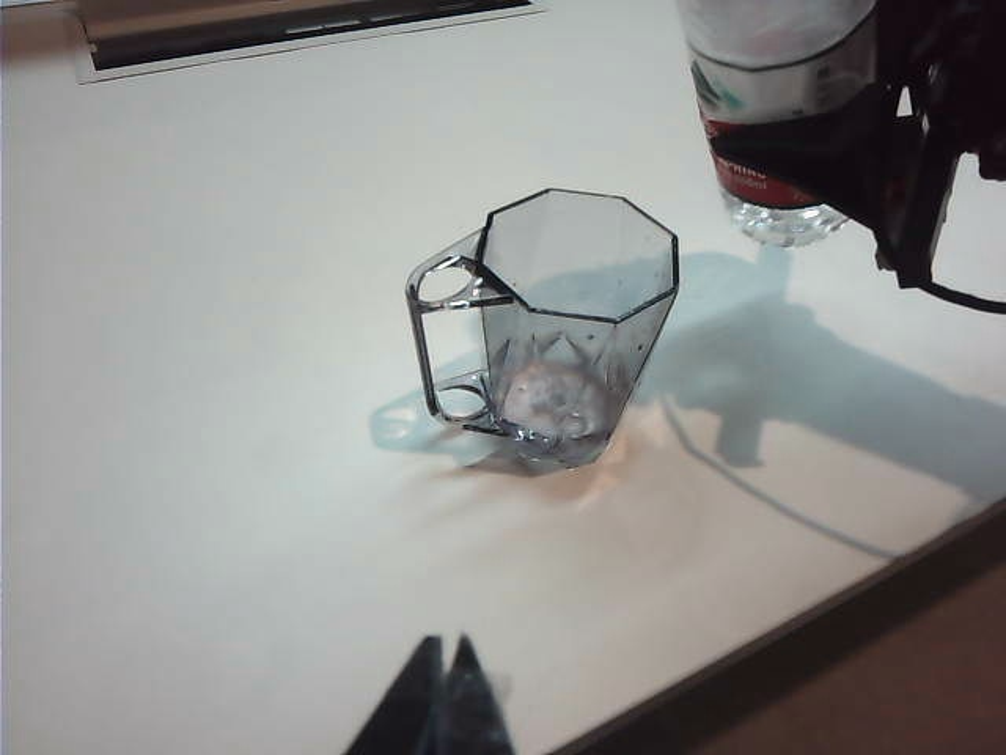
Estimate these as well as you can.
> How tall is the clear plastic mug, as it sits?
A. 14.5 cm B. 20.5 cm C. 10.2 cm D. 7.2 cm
C
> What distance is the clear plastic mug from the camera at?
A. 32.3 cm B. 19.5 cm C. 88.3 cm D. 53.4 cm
A
